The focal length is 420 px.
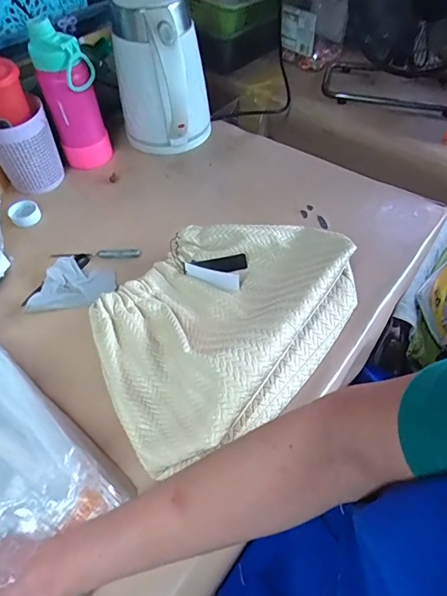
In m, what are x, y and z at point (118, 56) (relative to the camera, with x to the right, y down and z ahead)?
(-0.160, -0.369, 0.643)

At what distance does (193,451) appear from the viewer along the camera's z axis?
1.113ft

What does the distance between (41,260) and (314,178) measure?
432mm

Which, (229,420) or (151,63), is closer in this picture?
(229,420)

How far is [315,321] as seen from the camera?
1.508 feet

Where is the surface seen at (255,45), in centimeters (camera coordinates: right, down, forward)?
(8.0, -64.2, 105.7)

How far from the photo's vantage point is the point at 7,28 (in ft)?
2.00

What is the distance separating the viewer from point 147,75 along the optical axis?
0.64 m

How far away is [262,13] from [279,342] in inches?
35.60

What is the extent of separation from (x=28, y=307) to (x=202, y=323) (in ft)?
0.73

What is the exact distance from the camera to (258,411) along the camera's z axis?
0.41 m

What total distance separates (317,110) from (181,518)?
0.78m

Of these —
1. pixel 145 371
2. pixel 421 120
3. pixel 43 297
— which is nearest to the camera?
pixel 145 371

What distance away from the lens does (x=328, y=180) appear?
0.66m

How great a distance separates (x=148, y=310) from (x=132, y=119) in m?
0.40

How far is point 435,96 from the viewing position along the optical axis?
0.85m

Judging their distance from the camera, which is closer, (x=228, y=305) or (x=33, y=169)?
(x=228, y=305)

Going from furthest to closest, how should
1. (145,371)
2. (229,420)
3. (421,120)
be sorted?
(421,120), (145,371), (229,420)

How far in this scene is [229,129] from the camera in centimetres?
75.5

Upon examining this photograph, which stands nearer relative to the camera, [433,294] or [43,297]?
[43,297]

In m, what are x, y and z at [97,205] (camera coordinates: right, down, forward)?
(-0.200, -0.147, 0.668)

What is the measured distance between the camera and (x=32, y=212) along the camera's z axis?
63.5cm
